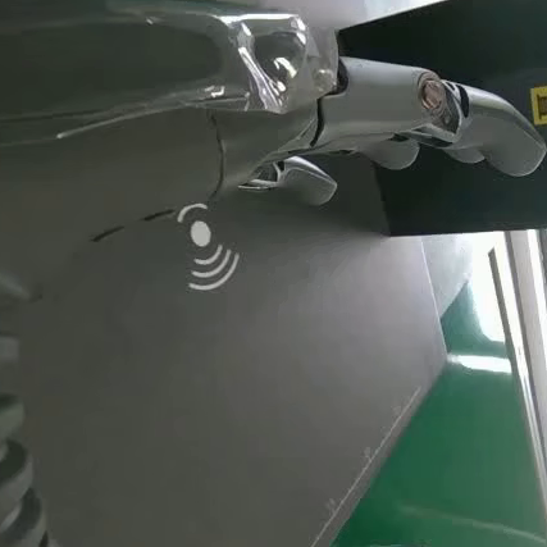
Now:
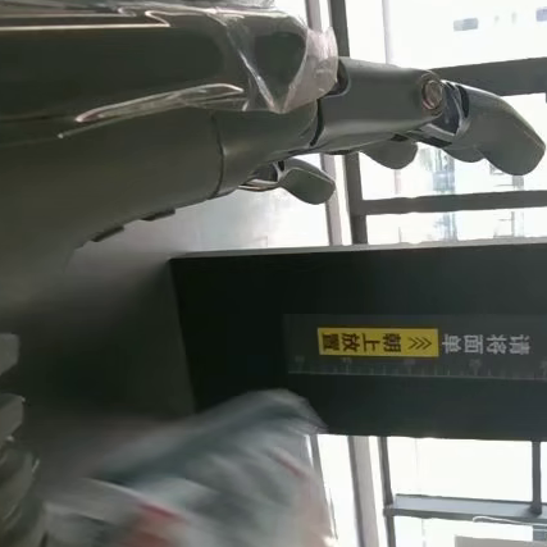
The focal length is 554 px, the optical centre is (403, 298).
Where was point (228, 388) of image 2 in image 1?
[422, 185]
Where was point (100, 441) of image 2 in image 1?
[296, 240]
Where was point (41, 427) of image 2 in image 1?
[234, 216]
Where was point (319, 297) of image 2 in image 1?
[531, 45]
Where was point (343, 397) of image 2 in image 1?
out of view
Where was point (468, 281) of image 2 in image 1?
out of view
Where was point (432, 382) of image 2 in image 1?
out of view
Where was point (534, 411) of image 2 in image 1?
out of view
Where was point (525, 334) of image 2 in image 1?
out of view
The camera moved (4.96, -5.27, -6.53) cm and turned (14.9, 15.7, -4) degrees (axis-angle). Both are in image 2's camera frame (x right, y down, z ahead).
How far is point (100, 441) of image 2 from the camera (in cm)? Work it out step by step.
Same point in image 1: (296, 240)
Lens distortion: small
Without the rotation = (296, 240) rotated by (-14.9, -15.7, 4) degrees = (123, 373)
Parallax in y = 373 - 441 = -68 px
Pixels from centre = 373 - 298 = 75 px
Depth = (focal length * move down - pixels from centre * move ahead) / parallax = (554 * (-5.27) - 75 * (-6.53)) / (-68) = (-2919.58 - (-489.75)) / (-68) = -2429.83 / (-68) = 35.7 cm
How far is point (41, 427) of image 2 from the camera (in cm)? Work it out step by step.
Same point in image 1: (234, 216)
Lens distortion: small
Without the rotation = (234, 216) rotated by (-14.9, -15.7, 4) degrees = (52, 342)
Parallax in y = 342 - 427 = -85 px
Pixels from centre = 342 - 298 = 44 px
Depth = (focal length * move down - pixels from centre * move ahead) / parallax = (554 * (-5.27) - 44 * (-6.53)) / (-85) = (-2919.58 - (-287.32)) / (-85) = -2632.26 / (-85) = 31.0 cm
